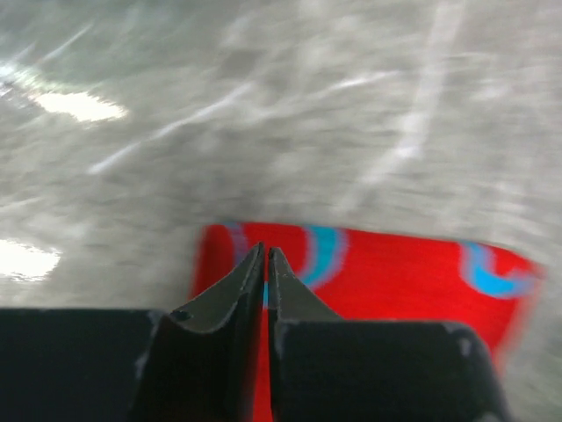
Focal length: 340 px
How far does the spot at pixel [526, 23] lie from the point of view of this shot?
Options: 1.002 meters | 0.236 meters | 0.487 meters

0.236 meters

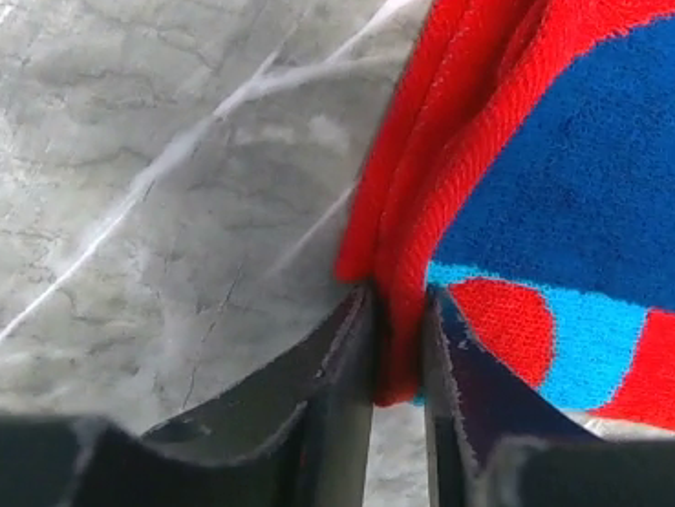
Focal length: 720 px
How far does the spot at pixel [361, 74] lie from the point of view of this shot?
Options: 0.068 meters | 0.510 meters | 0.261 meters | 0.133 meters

0.133 meters

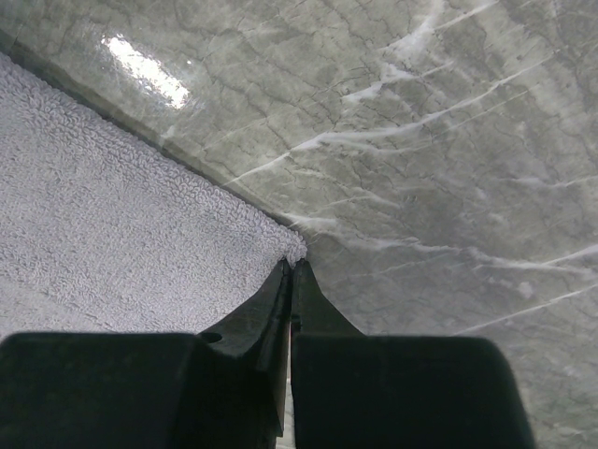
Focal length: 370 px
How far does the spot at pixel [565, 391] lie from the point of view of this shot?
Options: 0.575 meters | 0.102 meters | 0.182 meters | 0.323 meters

0.182 meters

